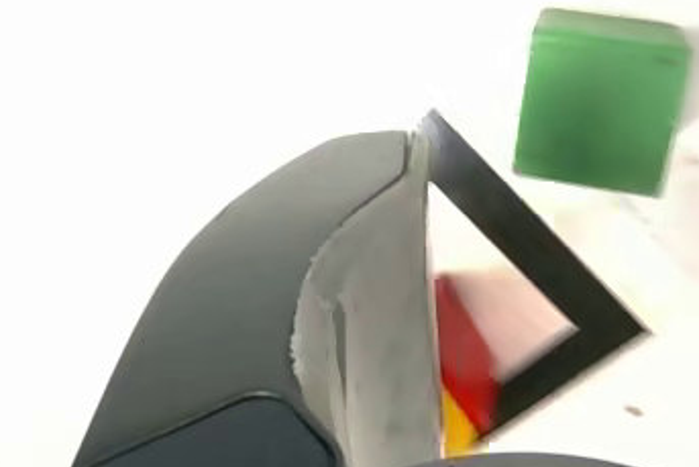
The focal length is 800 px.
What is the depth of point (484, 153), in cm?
25.5
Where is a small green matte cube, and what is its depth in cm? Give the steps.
Position in the image: (608, 76)
Opposite edges: (524, 88), (679, 114)
Size in the image = √((679 − 524)² + (114 − 88)²) = 157 px
Physical size ≈ 3.9 cm
Distance = focal length × physical size ÷ size in the image = 800 × 3.9 ÷ 157 = 19.9 cm
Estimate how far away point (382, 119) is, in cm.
25.7
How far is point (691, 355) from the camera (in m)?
0.27
